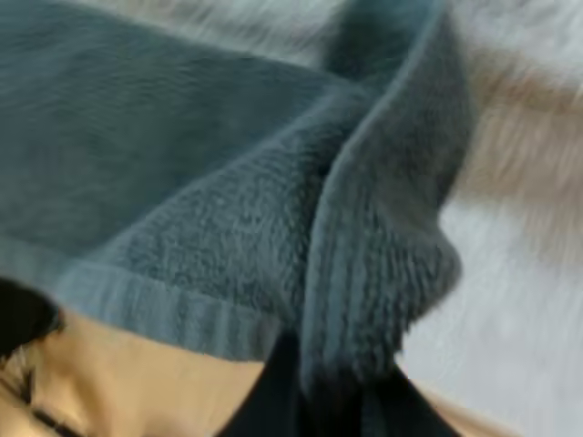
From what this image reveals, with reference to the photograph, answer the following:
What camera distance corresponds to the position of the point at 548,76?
194 mm

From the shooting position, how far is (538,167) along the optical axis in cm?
20.5

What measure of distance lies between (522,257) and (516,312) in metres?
0.025

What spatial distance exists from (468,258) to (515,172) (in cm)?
4.2

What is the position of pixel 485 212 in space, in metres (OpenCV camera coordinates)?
(0.075, -0.006, 0.222)

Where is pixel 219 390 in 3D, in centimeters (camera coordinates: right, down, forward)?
(-5.5, 11.4, 38.9)

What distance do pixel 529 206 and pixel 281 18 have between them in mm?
134

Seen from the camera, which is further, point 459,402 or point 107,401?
point 107,401

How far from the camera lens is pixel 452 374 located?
0.848ft

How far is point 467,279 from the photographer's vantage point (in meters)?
0.236

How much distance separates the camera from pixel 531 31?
19.2cm

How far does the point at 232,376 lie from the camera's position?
0.374 meters

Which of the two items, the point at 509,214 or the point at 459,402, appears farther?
the point at 459,402

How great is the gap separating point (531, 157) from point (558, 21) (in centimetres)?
4.7

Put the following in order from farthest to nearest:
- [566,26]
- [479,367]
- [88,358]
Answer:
[88,358] → [479,367] → [566,26]

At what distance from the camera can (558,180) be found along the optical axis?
0.203 m

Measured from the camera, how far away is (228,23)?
0.880 feet

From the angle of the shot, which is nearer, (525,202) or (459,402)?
(525,202)

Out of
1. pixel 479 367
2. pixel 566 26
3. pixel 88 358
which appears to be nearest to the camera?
pixel 566 26

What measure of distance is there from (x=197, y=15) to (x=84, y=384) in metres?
0.365

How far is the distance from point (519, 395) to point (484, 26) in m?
0.154

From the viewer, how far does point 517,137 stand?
0.206 m

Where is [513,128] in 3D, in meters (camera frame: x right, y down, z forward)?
(0.079, -0.036, 0.206)
